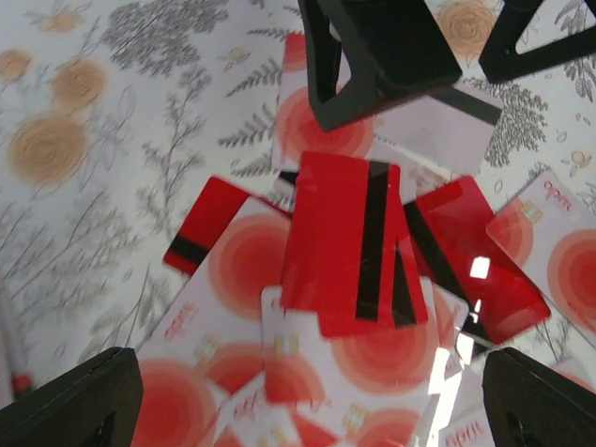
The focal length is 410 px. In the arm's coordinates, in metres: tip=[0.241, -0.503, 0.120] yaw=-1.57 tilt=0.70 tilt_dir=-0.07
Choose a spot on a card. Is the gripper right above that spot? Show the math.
Card: pixel (576, 260)
Where the gripper would land: (301, 351)
Offset right in the image ≈ 0.146 m
Offset up in the image ≈ 0.044 m
Image right, in the arm's axes = (cos(yaw), sin(yaw)) = (cos(-1.57), sin(-1.57)) = (0.001, -1.000)
Image up, in the arm's axes = (-sin(yaw), cos(yaw)) = (1.000, 0.001)
Move = offset right × image right + offset up × image up = 0.146 × (0.001, -1.000) + 0.044 × (1.000, 0.001) = (0.044, -0.146) m
New position = tip + move = (0.241, -0.503) + (0.044, -0.146) = (0.285, -0.649) m
Distance to move = √(0.044² + (-0.146)²) = 0.152 m
Lined up (within 0.02 m)? 0.152 ≥ 0.02, so no
